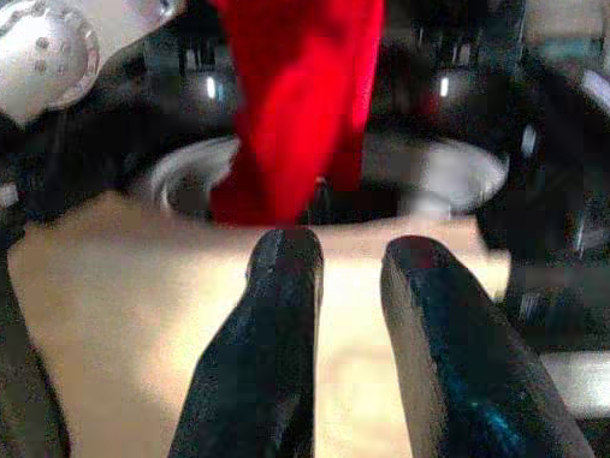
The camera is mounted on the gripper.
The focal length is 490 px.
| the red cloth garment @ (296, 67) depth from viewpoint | 432 mm |
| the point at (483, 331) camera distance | 66 mm |
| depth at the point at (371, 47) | 457 mm |
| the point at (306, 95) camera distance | 444 mm |
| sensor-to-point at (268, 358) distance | 63 mm |
